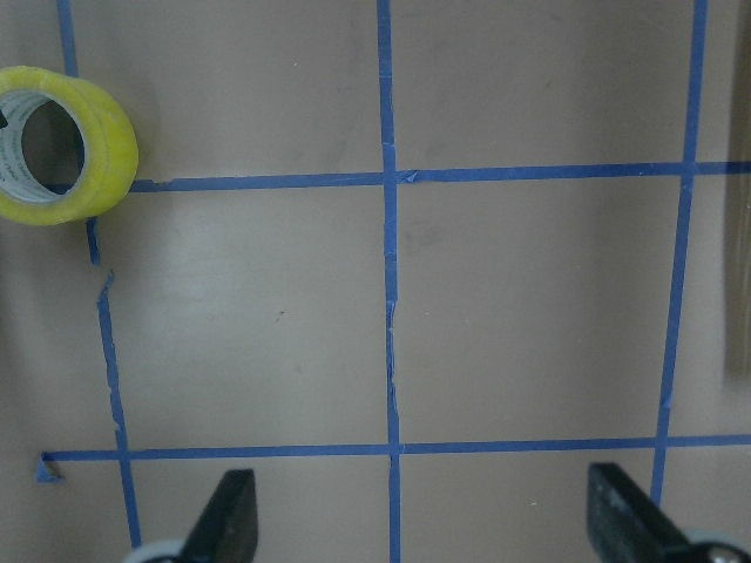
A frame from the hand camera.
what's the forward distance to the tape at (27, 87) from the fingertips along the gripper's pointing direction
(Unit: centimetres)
23.3 centimetres
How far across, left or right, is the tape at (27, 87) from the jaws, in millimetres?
left by 257 millimetres
